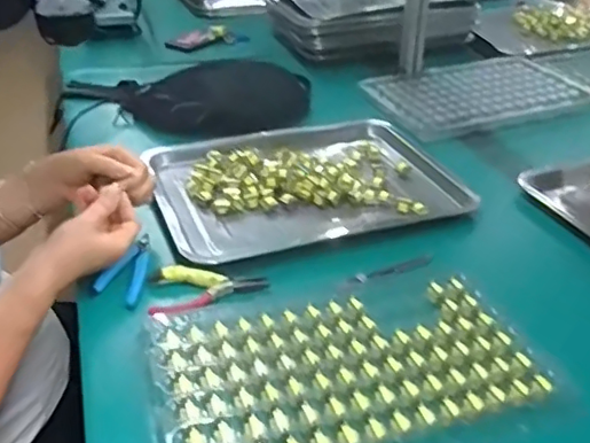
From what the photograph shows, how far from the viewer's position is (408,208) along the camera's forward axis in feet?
2.590

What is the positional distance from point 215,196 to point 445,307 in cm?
31.8

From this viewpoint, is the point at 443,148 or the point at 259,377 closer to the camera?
the point at 259,377

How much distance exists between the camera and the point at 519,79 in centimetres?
109.3

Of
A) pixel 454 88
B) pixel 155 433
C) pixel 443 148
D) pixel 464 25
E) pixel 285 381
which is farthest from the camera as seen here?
pixel 464 25

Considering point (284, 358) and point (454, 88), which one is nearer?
point (284, 358)

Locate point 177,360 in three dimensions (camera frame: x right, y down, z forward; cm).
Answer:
(-10.2, 12.0, 55.3)

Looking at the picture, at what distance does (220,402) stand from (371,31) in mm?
852

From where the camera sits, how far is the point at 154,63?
1246 millimetres

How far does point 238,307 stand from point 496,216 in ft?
1.146

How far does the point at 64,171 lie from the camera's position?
710 mm

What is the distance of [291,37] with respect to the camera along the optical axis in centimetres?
115.0

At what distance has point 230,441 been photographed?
1.599 ft

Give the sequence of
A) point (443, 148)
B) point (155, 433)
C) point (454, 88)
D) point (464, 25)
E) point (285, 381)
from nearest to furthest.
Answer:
point (155, 433) → point (285, 381) → point (443, 148) → point (454, 88) → point (464, 25)

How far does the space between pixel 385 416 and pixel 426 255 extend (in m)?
0.245

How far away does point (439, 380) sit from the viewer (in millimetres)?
542

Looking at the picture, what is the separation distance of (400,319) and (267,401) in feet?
0.524

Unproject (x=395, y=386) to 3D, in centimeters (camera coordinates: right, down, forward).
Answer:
(8.5, 13.8, 53.6)

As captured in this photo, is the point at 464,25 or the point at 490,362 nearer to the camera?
the point at 490,362

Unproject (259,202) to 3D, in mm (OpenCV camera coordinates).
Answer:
(-44, -23, 795)

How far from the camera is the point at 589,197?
2.658 feet

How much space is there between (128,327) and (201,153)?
1.141 ft

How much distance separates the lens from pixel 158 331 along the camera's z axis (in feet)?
1.912
